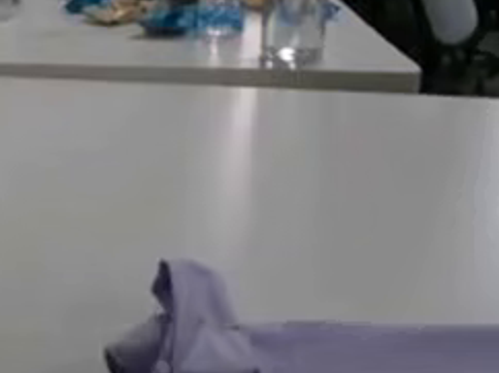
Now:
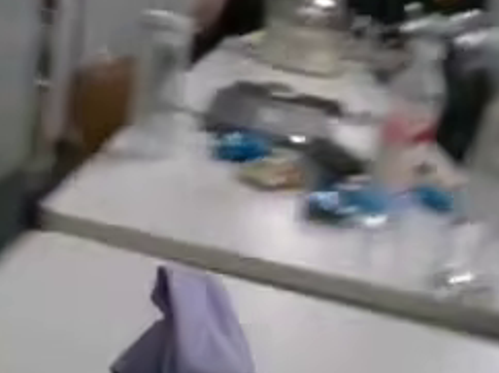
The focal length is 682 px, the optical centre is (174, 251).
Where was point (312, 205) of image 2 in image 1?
[146, 24]
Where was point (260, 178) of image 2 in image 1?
[102, 16]
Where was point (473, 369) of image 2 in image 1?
[262, 109]
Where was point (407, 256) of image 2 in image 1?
[241, 47]
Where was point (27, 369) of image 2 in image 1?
out of view
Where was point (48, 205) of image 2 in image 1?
out of view
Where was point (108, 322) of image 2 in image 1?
out of view
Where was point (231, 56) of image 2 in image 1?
out of view
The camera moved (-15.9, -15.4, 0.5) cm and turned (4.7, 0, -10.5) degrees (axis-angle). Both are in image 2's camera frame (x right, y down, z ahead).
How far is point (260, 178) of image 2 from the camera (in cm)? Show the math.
Same point in image 1: (102, 16)
Lens distortion: small
Corrected for the turn = (102, 16) rotated by (-4.7, 0, 10.5) degrees = (142, 68)
Parallax in x = 142 − 260 = -118 px
Pixels from centre = 142 − 174 = -32 px
Depth = (focal length × move right − pixels from centre × move ahead) / parallax = (682 × (-15.9) − (-32) × 0.5) / (-118) = (-10843.8 − (-16)) / (-118) = -10827.8 / (-118) = 91.8 cm
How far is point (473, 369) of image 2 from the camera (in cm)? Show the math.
Same point in image 1: (262, 109)
Lens distortion: small
Corrected for the turn = (262, 109) rotated by (-4.7, 0, 10.5) degrees = (280, 184)
Parallax in x = 280 − 473 = -193 px
Pixels from centre = 280 − 174 = 106 px
Depth = (focal length × move right − pixels from centre × move ahead) / parallax = (682 × (-15.9) − 106 × 0.5) / (-193) = (-10843.8 − 53) / (-193) = -10896.8 / (-193) = 56.5 cm
